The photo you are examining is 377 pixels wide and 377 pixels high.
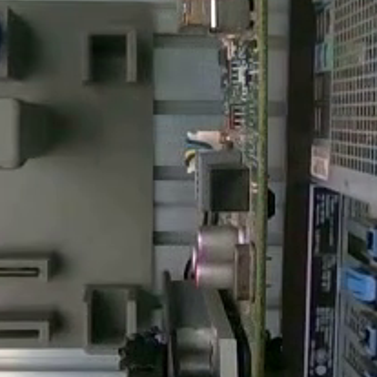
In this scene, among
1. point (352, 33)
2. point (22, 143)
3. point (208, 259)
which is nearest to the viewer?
point (208, 259)

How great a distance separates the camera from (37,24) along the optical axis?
0.42 meters

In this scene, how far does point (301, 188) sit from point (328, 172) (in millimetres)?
42

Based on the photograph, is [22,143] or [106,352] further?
[106,352]

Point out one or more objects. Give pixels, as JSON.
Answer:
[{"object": "gpu", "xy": [250, 126]}]

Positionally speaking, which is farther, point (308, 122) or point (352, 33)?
point (308, 122)

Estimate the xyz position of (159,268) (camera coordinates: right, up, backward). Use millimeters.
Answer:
(-18, -48, -440)

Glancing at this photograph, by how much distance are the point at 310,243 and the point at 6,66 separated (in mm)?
201

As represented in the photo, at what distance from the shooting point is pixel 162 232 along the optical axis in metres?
0.44

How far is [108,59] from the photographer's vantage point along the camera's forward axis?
1.309 feet

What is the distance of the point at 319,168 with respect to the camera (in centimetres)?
40.4

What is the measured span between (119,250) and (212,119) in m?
0.10

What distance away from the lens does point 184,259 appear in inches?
17.35

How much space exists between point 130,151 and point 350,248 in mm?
139

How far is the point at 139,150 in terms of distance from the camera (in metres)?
0.43

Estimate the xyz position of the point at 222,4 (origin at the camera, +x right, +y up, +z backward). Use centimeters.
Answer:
(0.6, 3.3, -12.8)

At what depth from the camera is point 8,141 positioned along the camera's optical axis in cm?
28.4

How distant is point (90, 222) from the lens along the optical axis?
0.43 meters
